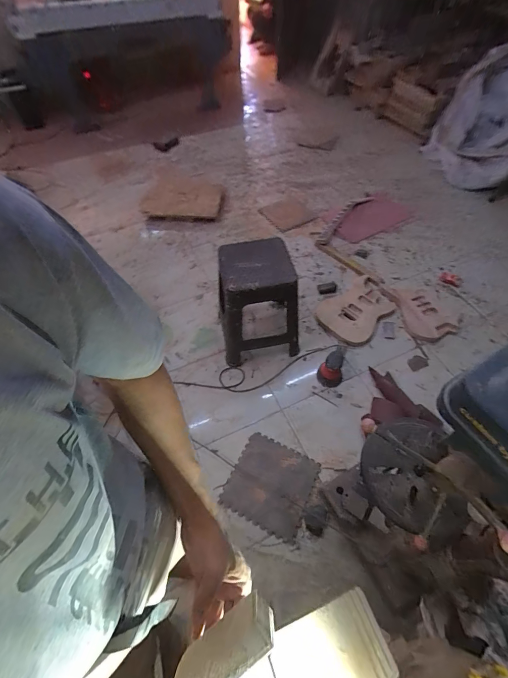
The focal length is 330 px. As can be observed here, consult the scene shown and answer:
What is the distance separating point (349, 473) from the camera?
123.4 cm

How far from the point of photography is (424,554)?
2.624 feet

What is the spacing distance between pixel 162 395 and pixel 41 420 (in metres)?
0.210

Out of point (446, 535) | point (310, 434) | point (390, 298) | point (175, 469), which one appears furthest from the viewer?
point (390, 298)

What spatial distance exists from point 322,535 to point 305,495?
0.137 m

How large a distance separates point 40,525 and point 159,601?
1.100ft

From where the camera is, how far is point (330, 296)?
1.742m

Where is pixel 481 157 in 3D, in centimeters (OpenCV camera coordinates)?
(156.2, -124.3, 223.7)

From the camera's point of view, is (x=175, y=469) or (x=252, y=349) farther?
(x=252, y=349)

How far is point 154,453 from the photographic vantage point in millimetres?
415

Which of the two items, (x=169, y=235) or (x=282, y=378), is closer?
(x=282, y=378)

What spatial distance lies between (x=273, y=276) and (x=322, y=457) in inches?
29.00

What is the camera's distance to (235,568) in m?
0.388

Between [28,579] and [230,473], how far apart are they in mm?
1088

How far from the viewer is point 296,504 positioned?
1.189 meters

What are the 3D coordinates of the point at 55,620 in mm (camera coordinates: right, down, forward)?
(-156, 221, 257)

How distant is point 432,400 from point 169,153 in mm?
2501

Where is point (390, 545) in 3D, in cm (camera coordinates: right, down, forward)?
(44.0, 66.4, 104.9)

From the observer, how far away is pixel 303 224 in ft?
6.905

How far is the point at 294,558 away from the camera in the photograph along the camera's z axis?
43.54 inches

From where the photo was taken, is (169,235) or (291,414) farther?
(169,235)

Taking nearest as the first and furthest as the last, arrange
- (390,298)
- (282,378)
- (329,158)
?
(282,378) → (390,298) → (329,158)

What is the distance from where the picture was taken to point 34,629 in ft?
0.773
